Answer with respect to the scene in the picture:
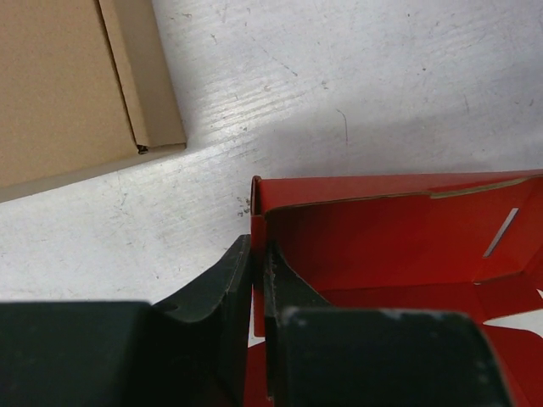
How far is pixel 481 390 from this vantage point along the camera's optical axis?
30 mm

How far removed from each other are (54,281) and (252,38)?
7.34 inches

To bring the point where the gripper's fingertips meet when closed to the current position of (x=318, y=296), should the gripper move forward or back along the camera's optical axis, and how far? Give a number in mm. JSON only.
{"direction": "back", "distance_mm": 66}

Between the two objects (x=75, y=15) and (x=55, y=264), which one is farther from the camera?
(x=55, y=264)

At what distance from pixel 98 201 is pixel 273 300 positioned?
0.155 metres

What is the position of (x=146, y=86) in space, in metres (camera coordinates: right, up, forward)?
(-0.051, 0.050, 0.137)

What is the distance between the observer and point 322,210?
157 millimetres

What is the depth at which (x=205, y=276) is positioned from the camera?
9.8 cm

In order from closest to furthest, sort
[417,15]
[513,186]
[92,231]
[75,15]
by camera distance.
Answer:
[75,15], [513,186], [417,15], [92,231]

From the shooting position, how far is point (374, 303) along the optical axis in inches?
7.25

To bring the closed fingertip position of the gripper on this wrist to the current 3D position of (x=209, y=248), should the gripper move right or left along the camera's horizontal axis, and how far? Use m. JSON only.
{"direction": "left", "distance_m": 0.031}

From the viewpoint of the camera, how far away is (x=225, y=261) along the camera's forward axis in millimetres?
112

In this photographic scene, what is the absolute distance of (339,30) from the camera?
17.6 centimetres

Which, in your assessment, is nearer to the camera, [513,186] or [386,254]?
[513,186]

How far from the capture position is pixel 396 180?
13.9cm

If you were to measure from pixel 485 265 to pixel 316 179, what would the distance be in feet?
0.377

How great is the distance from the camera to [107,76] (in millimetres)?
122

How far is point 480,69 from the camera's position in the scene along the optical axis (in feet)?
0.588

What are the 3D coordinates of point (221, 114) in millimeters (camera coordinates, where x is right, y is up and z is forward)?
(-26, 52, 184)

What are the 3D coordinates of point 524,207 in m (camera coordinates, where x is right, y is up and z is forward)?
(0.122, 0.000, 0.158)

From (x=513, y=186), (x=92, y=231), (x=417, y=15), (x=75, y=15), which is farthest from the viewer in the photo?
(x=92, y=231)

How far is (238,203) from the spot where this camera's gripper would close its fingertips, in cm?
5.1

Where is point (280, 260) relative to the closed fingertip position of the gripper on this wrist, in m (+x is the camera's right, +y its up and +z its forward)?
(0.009, -0.001, -0.037)

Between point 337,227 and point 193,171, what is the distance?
3.43 inches

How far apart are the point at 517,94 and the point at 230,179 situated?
6.53 inches

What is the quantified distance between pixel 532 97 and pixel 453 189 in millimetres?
102

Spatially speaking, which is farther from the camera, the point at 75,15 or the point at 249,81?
the point at 249,81
